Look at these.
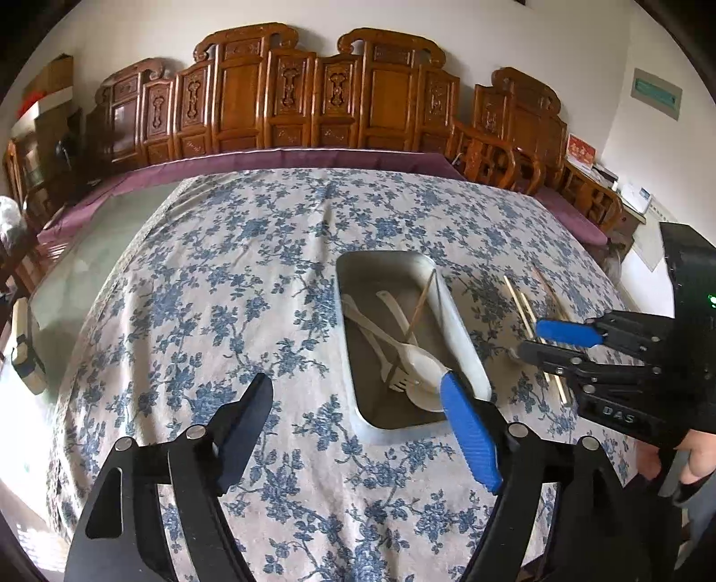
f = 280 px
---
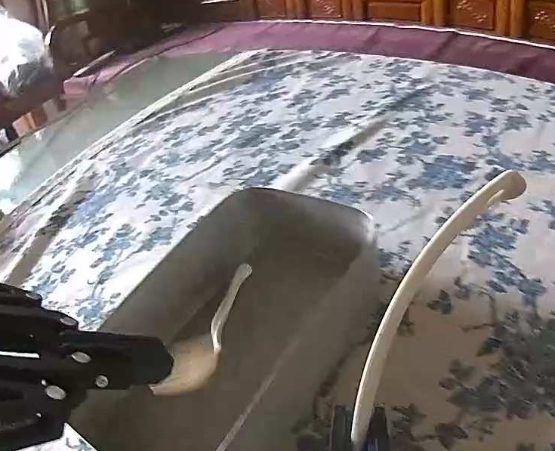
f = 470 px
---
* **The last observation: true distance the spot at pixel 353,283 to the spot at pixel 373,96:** 36 cm
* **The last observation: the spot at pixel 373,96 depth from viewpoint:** 56 cm
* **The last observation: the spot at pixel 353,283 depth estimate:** 26 cm
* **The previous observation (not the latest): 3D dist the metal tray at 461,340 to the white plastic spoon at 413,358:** 5 cm
